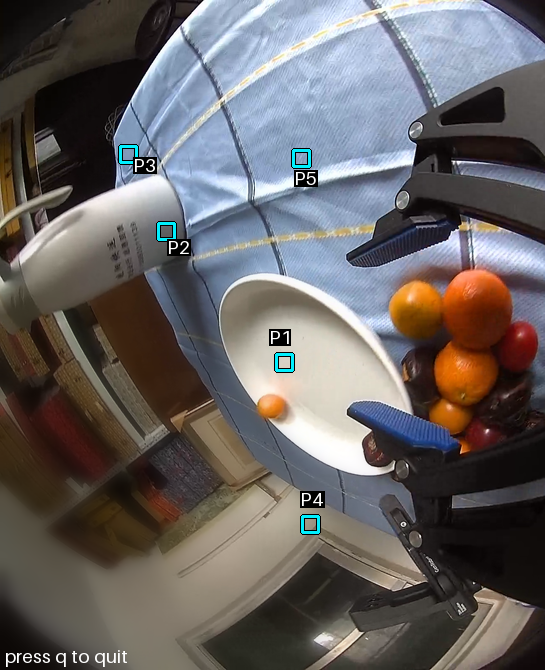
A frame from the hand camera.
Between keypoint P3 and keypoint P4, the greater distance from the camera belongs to keypoint P4.
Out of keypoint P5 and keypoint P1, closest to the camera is keypoint P5.
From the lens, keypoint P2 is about 302mm away.
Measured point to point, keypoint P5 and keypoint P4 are 1536mm apart.
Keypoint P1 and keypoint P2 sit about 235mm from each other.
